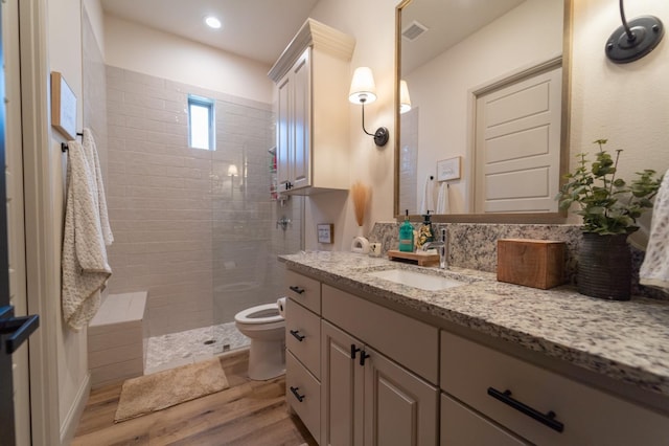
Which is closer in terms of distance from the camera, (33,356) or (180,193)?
(33,356)

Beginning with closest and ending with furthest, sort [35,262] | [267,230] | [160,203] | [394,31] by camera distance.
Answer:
[35,262], [394,31], [160,203], [267,230]

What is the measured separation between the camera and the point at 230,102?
292 centimetres

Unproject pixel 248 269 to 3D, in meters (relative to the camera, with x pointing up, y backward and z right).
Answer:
(-0.51, -2.96, -0.95)

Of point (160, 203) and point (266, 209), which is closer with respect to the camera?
point (160, 203)

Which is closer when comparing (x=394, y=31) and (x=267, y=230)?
(x=394, y=31)

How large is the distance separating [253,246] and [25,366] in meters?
2.04

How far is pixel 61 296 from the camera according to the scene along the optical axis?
4.32ft

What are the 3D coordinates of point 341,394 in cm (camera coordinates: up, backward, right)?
(-69, -108, 3)

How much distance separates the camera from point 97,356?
1.83 meters

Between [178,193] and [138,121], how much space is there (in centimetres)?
73

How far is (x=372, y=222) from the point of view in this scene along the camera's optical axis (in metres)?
1.77

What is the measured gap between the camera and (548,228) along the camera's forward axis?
97cm

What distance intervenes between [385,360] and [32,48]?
1738 millimetres

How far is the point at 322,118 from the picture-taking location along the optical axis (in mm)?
1850

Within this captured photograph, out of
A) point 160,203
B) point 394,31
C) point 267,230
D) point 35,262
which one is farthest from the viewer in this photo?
point 267,230

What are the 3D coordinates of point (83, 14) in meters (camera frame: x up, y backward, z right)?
(1.34, -1.72, -1.62)

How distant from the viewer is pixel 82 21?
5.56 feet

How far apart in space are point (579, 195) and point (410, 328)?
669 millimetres

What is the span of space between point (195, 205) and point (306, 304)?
208cm

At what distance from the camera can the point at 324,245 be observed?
7.36 ft

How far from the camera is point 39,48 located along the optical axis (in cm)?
105

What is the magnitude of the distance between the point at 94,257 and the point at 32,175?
1.64ft
